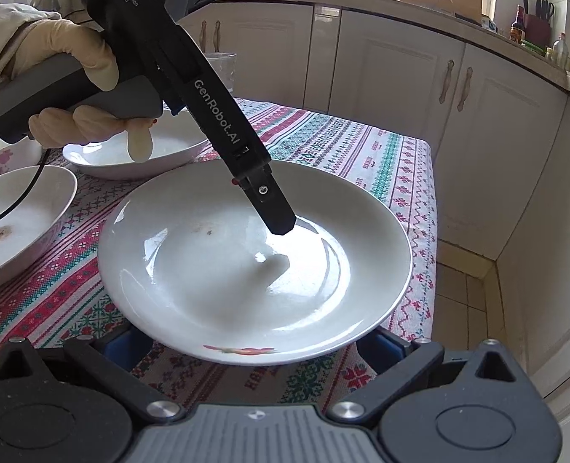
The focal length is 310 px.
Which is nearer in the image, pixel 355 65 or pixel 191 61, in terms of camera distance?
pixel 191 61

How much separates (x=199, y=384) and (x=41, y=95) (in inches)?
7.65

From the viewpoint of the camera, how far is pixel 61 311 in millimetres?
157

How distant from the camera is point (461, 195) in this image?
3.087 ft

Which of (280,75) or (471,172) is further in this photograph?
(280,75)

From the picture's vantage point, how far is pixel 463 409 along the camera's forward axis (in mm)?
50

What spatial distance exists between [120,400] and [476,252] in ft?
4.044

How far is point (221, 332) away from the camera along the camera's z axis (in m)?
0.138

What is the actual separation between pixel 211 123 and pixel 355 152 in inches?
11.52

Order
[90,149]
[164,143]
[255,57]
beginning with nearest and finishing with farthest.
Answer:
[90,149]
[164,143]
[255,57]

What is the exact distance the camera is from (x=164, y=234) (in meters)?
0.179

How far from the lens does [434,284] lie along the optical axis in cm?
21.8

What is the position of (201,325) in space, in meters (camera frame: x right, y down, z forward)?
(-0.038, 0.044, 0.138)

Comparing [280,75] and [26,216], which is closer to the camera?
[26,216]

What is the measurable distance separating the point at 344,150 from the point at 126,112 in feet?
0.960

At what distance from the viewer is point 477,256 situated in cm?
102.1

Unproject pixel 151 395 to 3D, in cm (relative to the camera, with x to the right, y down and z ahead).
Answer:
(-2.9, 3.6, 5.8)

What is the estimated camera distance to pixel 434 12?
0.637 meters

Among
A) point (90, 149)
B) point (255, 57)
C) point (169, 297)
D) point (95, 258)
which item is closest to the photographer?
point (169, 297)

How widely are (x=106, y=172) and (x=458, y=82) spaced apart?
93.5 centimetres

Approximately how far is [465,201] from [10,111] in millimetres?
1135

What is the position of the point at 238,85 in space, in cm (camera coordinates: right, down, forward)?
(-15.8, -53.1, 104.1)

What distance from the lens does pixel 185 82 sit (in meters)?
0.128
